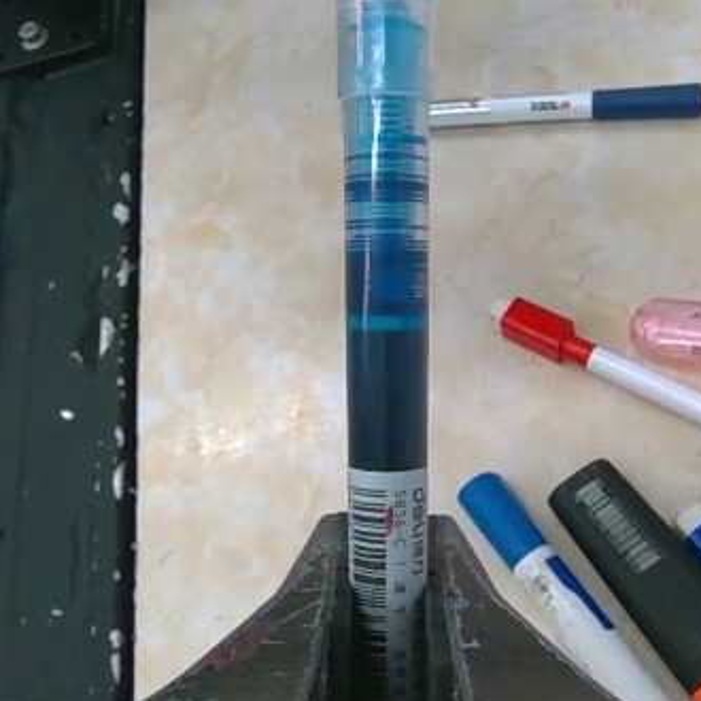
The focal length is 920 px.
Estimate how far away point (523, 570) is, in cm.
27.8
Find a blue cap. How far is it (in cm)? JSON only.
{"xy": [487, 500], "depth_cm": 29.0}
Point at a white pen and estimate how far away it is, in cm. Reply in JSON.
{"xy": [676, 98], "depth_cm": 34.4}
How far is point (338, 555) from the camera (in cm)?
12.2
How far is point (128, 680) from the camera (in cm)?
30.8
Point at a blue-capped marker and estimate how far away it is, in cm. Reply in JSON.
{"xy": [600, 651], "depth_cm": 26.2}
